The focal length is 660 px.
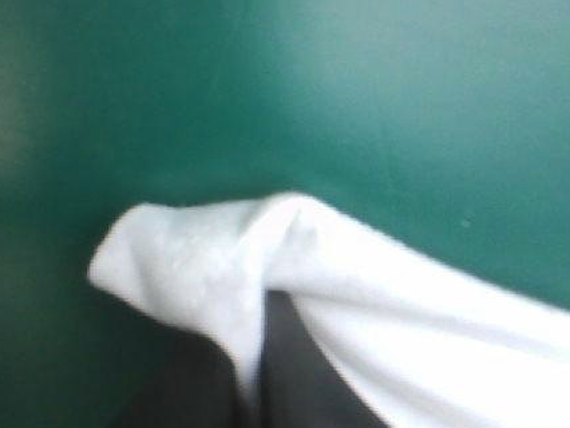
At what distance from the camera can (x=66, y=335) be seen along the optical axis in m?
0.12

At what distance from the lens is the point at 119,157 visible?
110 mm

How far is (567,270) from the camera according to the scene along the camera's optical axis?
127mm

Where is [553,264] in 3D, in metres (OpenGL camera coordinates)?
(0.049, -0.009, -0.126)

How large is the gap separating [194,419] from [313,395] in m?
0.01

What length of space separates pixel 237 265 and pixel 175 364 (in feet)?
0.08

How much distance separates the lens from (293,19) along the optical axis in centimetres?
10.4

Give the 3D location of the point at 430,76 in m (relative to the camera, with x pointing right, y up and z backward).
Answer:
(0.024, 0.023, -0.110)

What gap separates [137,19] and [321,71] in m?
0.03

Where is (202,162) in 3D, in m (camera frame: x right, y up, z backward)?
(-0.014, 0.009, -0.112)

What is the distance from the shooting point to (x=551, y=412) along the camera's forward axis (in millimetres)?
130

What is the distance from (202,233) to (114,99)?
0.087 feet

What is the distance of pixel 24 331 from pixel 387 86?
7.8 centimetres

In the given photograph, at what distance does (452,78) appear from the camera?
111mm

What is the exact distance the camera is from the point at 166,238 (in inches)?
4.35

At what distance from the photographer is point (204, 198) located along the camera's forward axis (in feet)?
0.37

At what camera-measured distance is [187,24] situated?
0.10m

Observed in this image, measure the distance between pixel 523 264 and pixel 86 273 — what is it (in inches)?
3.11
